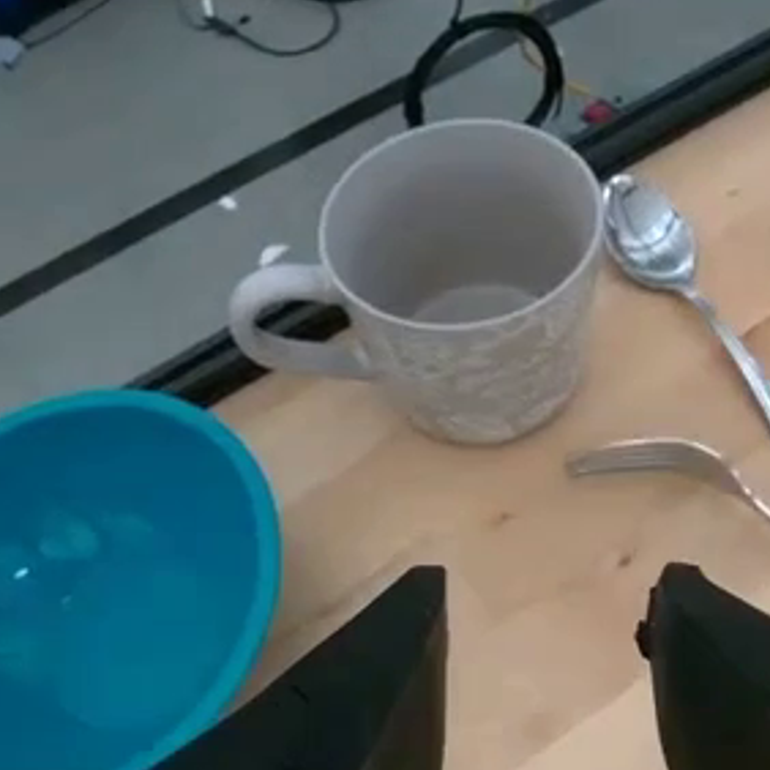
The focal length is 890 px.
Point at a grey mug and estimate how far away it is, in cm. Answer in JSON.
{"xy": [460, 252], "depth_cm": 38.0}
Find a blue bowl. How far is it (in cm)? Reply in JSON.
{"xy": [53, 607], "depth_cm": 34.2}
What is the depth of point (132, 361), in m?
1.527
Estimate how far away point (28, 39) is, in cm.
204.4
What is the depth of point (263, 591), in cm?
28.4
